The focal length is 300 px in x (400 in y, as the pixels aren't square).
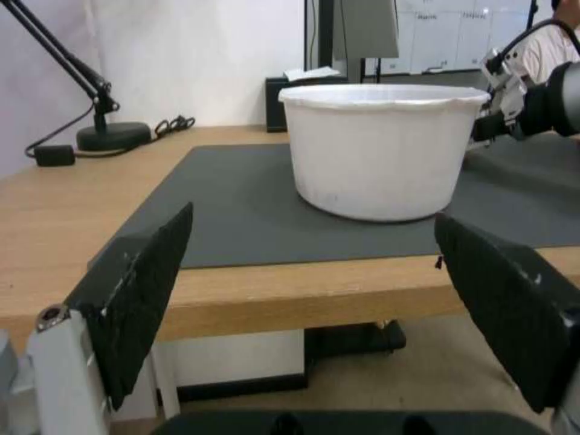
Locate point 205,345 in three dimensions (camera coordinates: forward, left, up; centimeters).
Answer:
(108.7, 32.1, -35.1)

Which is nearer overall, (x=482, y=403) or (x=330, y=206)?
(x=330, y=206)

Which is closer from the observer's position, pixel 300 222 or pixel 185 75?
pixel 300 222

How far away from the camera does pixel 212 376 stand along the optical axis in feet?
3.70

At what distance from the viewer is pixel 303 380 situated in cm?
116.4

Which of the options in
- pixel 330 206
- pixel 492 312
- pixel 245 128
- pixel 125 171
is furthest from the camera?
pixel 245 128

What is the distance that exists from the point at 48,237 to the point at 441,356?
1402 millimetres

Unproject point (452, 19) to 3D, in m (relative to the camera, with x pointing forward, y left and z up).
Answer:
(2.807, -1.553, 1.450)

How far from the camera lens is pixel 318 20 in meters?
0.92

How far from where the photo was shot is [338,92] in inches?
17.87

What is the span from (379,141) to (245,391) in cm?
107.6

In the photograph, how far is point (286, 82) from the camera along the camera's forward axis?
0.70 m

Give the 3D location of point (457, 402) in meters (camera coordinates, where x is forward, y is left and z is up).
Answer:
(1.110, -0.632, -0.521)

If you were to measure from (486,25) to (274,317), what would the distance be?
3.58 metres

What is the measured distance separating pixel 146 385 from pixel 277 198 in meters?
0.93

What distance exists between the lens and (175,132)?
76.3 centimetres

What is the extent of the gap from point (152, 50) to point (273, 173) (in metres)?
0.55

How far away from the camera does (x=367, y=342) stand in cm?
129.0

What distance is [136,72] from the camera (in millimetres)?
792

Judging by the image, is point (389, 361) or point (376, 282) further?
point (389, 361)

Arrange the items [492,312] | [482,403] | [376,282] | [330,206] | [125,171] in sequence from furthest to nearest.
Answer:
[482,403] → [125,171] → [330,206] → [376,282] → [492,312]

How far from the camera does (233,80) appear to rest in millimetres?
816

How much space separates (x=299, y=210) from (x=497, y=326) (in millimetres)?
269
